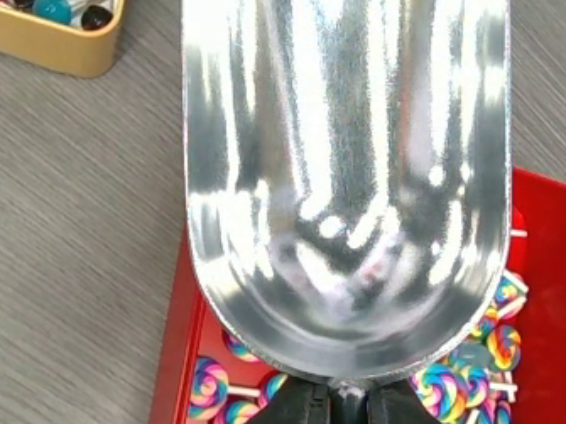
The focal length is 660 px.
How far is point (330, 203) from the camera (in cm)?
12.1
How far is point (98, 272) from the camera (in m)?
0.276
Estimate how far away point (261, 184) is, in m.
0.121
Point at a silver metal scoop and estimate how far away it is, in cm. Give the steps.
Position in the image: (345, 12)
Opposite edges: (186, 138), (507, 138)
Apparent span = 507 - 186 = 321 px
Physical span ≈ 5.8 cm
Distance from the camera = focal length × physical span / apparent span = 660 × 5.8 / 321 = 11.9 cm
